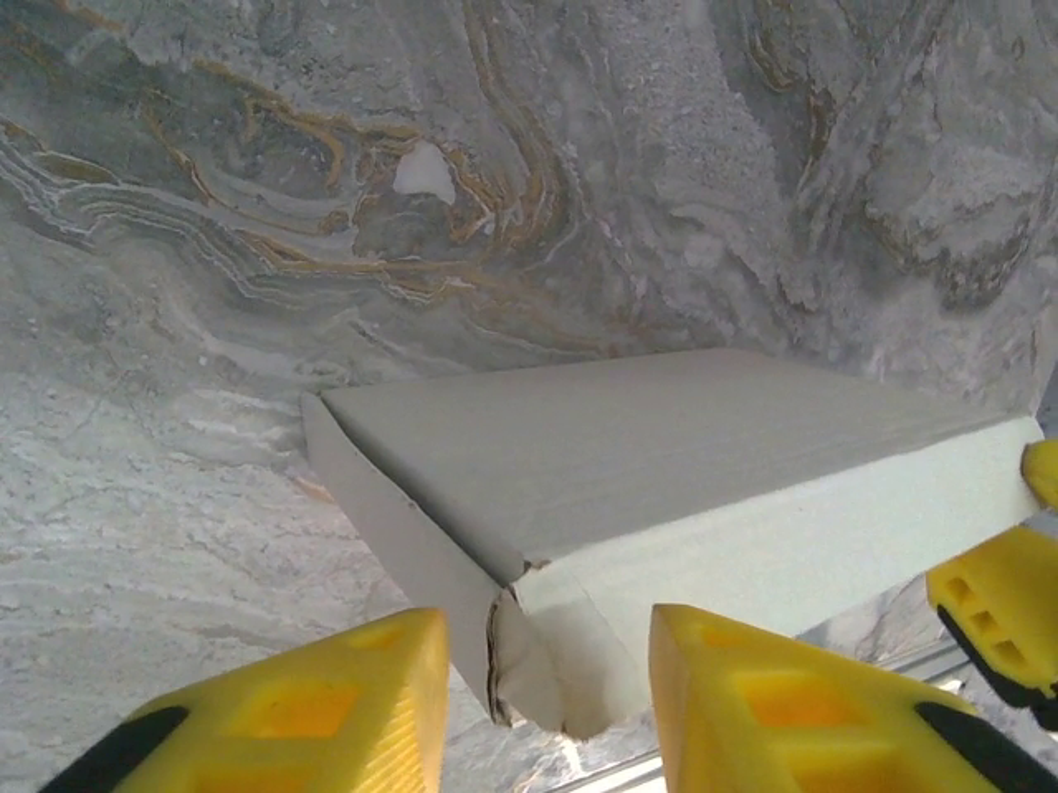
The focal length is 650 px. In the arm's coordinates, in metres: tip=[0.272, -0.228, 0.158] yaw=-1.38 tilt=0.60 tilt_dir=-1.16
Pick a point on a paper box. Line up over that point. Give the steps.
Paper box: pixel (546, 503)
Where the gripper would land: (471, 566)
Gap right in the picture: about 0.022 m
Gap up in the picture: about 0.002 m
Picture right, in the arm's axes = (cos(yaw), sin(yaw)) = (cos(-1.38), sin(-1.38)) = (0.190, -0.982)
Picture up, in the arm's axes = (-sin(yaw), cos(yaw)) = (0.982, 0.190)
Move = gap right * picture right + gap up * picture up = 0.022 * (0.190, -0.982) + 0.002 * (0.982, 0.190) = (0.006, -0.021) m
New position = tip + move = (0.272, -0.228) + (0.006, -0.021) = (0.278, -0.249) m
Distance to move = sqrt(0.006^2 + (-0.021)^2) = 0.022 m
Lined up before the move (within 0.02 m)? 0.022 >= 0.02, so no
